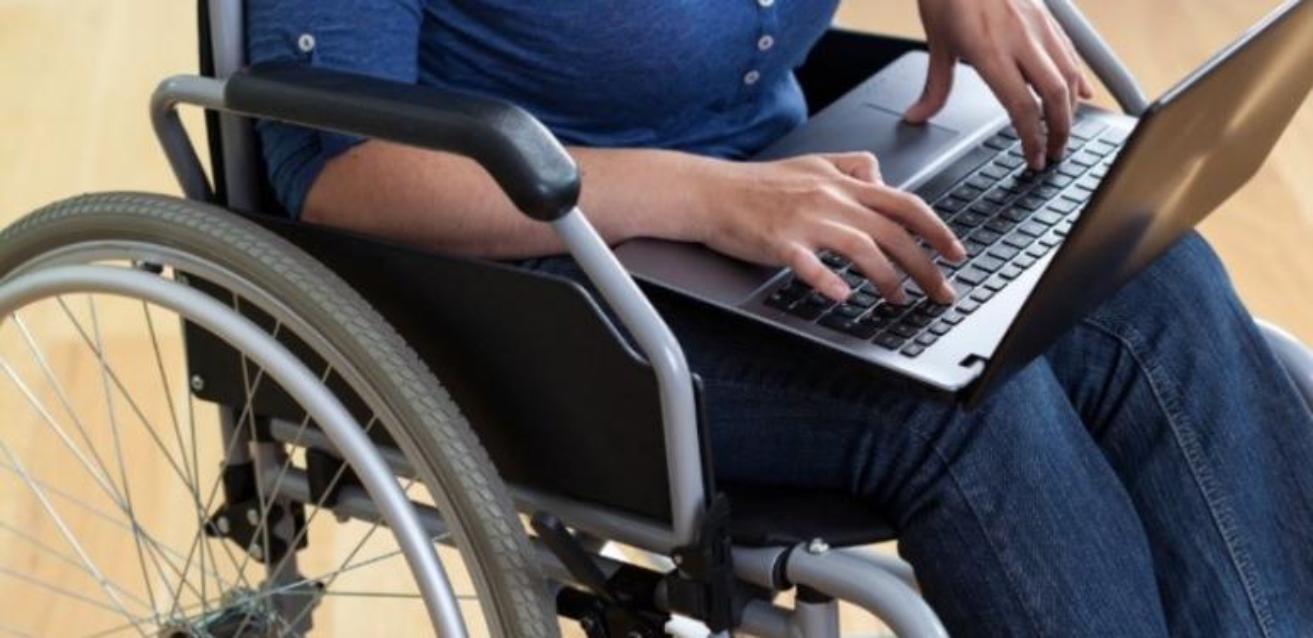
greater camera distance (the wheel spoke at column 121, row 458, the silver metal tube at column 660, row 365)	the wheel spoke
